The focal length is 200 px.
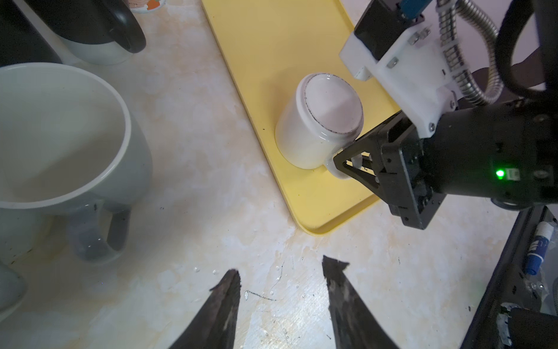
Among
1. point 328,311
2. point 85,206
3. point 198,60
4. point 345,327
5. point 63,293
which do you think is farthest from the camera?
point 198,60

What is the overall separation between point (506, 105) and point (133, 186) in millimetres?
251

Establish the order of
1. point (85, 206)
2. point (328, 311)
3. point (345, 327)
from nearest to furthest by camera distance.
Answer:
point (345, 327) → point (85, 206) → point (328, 311)

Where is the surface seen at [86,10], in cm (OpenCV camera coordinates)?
(-16.5, -13.2, 16.9)

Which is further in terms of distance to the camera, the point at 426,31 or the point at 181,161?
the point at 181,161

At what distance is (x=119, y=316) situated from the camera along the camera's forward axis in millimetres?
178

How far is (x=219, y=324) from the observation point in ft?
0.22

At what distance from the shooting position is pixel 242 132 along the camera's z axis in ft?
0.85

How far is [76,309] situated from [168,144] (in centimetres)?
15.2

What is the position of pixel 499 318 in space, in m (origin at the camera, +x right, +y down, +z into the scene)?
(0.318, 0.194, 0.290)

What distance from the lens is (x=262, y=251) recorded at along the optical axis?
0.747 feet

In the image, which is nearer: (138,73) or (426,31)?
(426,31)

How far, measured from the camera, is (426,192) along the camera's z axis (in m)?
0.14

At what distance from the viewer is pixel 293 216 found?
0.778 ft

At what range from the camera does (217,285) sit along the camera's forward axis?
0.21m

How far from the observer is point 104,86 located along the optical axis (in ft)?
0.42

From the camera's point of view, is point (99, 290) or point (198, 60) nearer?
point (99, 290)

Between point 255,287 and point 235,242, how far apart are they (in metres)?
0.05

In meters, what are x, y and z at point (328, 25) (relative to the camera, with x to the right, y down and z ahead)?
(0.094, -0.265, 0.366)

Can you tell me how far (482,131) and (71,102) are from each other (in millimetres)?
273

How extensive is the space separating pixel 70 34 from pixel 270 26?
24.8 centimetres

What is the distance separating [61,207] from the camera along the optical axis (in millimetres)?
111

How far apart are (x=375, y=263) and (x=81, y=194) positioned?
0.988 feet
